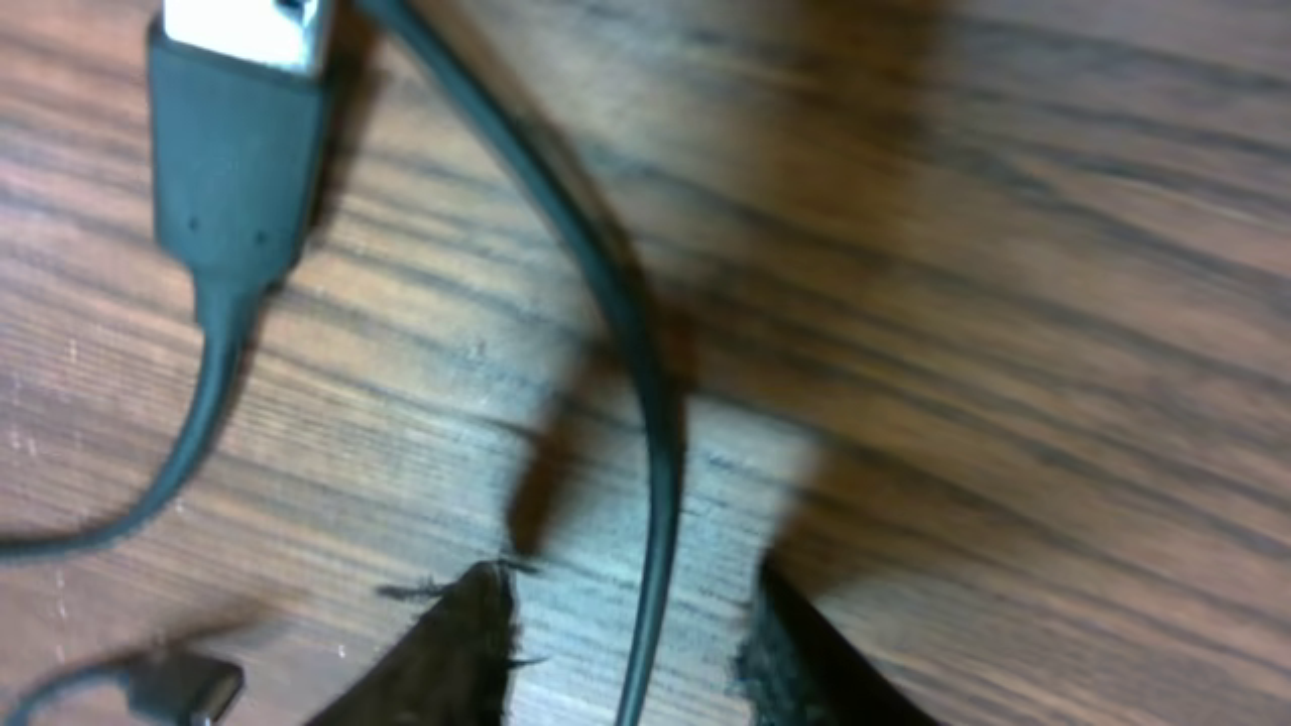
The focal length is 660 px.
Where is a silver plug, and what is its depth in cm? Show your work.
Pixel: (263, 31)
Edge pixels: (170, 38), (327, 38)
Size in the image = 327 - 170 = 157 px
Physical size ≈ 1.6 cm
Depth = focal length × physical size / size in the image = 660 × 1.6 / 157 = 6.7 cm
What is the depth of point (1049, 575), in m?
0.08
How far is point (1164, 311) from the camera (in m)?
0.07
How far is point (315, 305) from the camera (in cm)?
8.3
